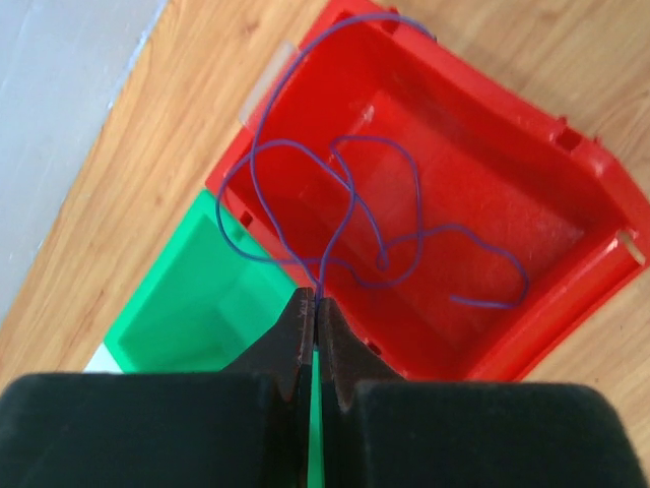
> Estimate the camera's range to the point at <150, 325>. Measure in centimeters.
I'd say 28 centimeters.
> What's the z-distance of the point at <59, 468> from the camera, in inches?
I'd say 1 inch.
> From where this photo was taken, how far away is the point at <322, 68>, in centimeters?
22 centimeters or so.
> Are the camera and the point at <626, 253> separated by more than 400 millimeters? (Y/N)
N
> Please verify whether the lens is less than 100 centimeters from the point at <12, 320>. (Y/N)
Y
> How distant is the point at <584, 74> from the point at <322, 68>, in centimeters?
My estimate is 14 centimeters.
